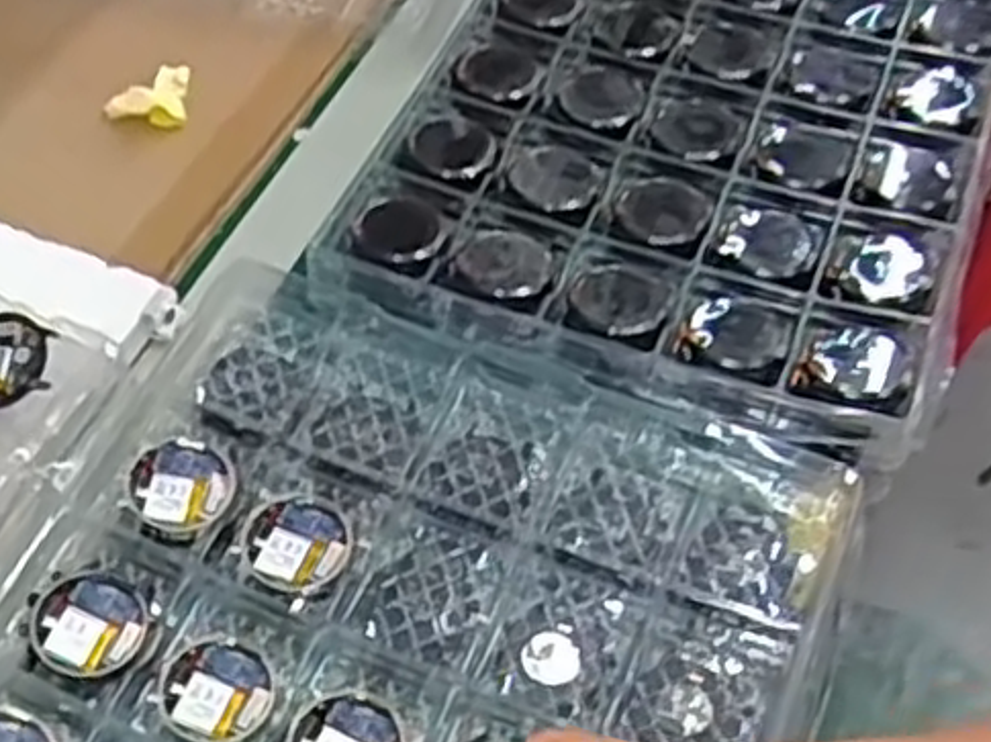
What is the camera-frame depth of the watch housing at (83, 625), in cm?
50.4
